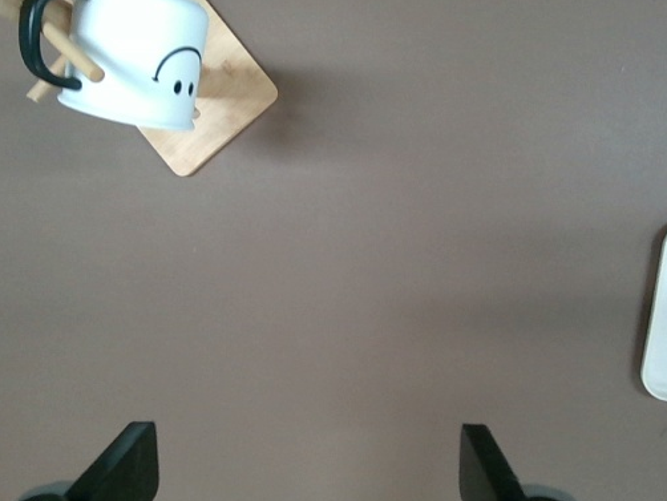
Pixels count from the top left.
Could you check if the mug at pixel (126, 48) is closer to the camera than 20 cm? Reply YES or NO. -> NO.
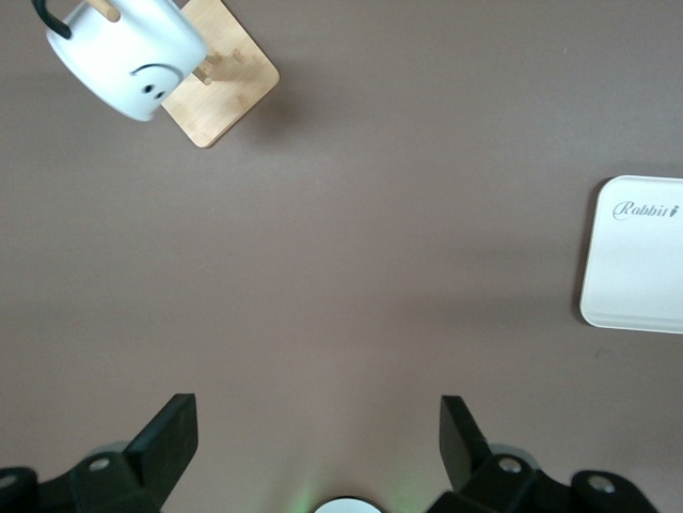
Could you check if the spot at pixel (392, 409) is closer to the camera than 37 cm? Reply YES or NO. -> NO.
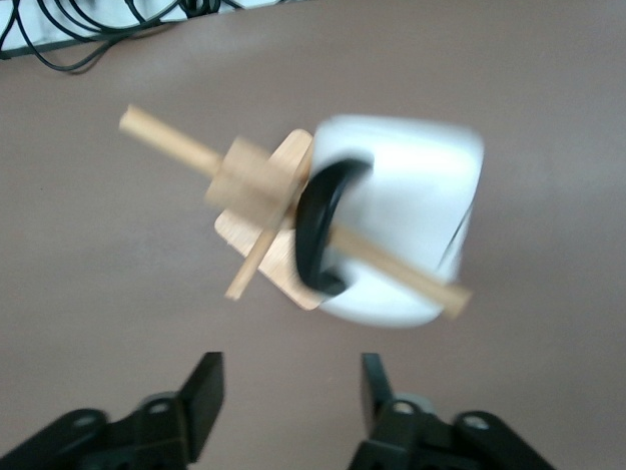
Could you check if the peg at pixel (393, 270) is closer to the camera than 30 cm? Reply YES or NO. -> YES.
